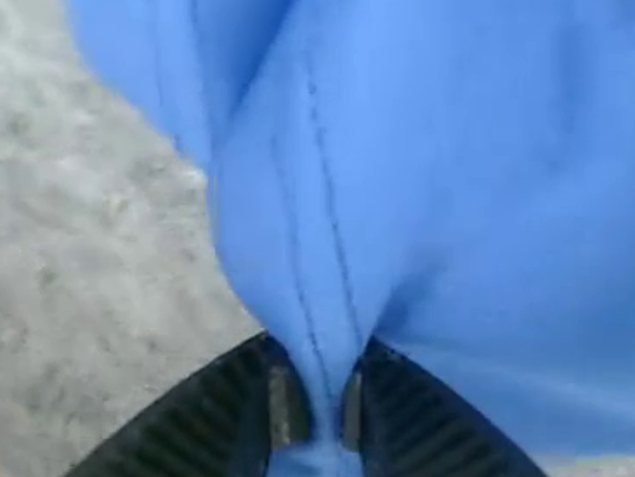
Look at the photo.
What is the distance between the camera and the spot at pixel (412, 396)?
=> 11 cm, roughly.
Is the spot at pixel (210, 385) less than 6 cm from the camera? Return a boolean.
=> false
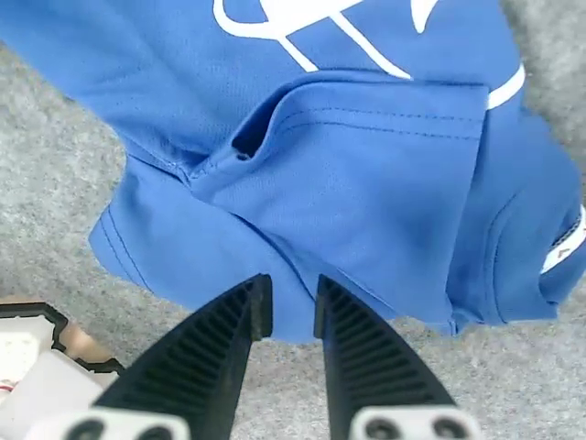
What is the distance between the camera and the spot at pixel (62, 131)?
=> 19 cm, roughly.
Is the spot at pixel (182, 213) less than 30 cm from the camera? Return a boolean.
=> true
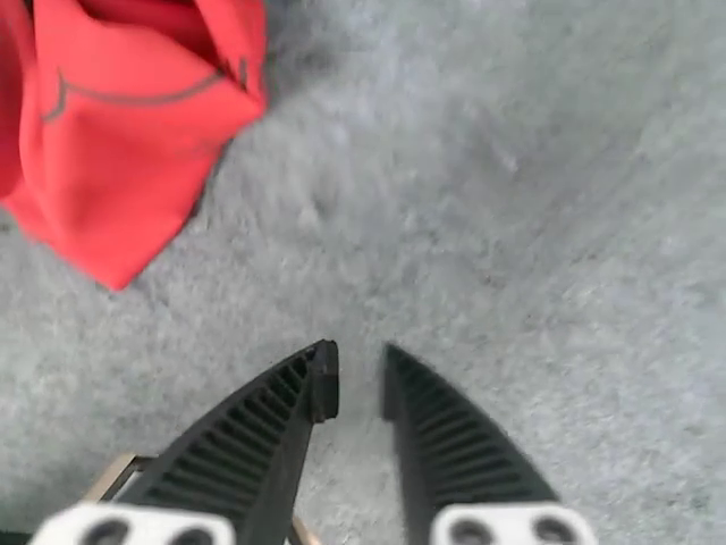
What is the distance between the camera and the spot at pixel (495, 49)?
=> 23 cm, roughly.
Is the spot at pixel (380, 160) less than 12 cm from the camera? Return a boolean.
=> false
